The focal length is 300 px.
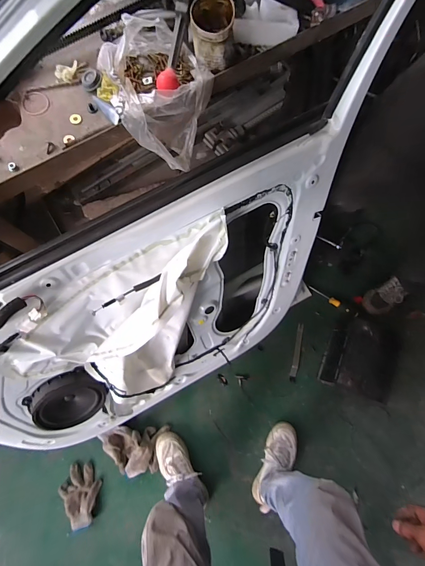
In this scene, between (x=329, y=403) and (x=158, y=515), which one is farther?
(x=329, y=403)

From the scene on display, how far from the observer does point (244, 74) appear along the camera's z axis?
54.8 centimetres

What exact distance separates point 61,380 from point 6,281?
12.30 inches

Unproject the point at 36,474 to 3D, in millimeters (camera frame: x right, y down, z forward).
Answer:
(-597, 649, 1017)

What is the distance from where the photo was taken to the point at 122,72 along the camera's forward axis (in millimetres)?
458

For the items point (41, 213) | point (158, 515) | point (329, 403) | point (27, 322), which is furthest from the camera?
point (329, 403)

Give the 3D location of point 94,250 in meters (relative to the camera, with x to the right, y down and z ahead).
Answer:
(-0.216, -0.059, 0.550)

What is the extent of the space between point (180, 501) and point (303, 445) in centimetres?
57.4

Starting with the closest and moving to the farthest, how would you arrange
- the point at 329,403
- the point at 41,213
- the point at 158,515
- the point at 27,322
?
the point at 27,322 → the point at 158,515 → the point at 41,213 → the point at 329,403

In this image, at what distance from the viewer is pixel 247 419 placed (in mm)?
1094

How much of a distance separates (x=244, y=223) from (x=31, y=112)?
1.734ft

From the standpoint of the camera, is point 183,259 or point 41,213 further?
point 41,213

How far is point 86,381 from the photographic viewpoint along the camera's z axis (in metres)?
0.743

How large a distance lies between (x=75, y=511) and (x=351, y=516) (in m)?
0.899

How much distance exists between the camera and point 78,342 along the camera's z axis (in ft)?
2.218

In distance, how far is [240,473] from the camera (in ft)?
3.549

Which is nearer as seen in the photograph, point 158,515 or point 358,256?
point 158,515

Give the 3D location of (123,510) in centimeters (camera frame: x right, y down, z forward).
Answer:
(-30.7, 78.4, 103.5)

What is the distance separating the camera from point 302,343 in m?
1.150

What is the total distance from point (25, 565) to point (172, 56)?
61.05 inches

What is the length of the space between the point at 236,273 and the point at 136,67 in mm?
563

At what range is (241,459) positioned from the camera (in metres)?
1.079

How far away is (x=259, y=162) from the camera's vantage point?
575mm
